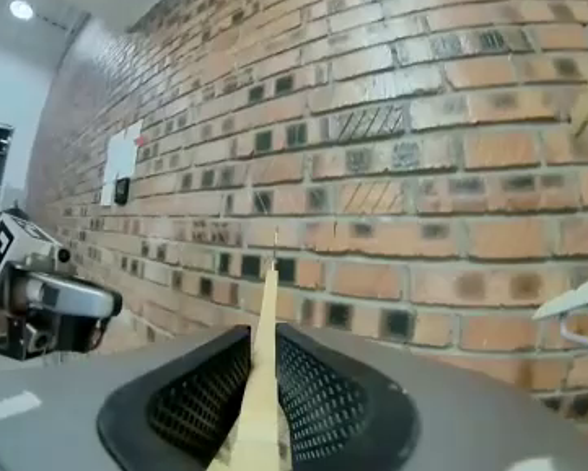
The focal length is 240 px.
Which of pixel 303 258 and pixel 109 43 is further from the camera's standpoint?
pixel 109 43

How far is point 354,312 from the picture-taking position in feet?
1.232

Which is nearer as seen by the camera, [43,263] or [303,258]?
[43,263]

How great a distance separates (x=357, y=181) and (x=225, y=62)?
48.5cm

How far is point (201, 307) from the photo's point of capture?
0.527 metres

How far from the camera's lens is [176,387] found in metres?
0.063

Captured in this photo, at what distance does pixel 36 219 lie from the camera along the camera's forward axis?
186.2 cm

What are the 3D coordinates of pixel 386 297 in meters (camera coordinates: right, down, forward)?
(0.136, 0.092, 0.354)

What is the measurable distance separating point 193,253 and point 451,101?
58.7cm

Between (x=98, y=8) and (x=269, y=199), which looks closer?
(x=269, y=199)

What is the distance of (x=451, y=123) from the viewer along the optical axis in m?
0.311

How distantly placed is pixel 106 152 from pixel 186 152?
62.8 centimetres

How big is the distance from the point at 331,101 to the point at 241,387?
1.441 feet

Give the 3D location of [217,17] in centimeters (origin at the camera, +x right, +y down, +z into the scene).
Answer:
(-22.6, -68.0, 56.9)

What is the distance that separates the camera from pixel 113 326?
0.747 m

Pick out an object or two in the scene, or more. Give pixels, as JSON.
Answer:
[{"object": "pale wooden clothes hanger", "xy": [254, 424]}]

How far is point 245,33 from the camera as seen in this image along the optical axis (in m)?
0.508

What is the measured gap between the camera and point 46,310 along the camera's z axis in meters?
0.192
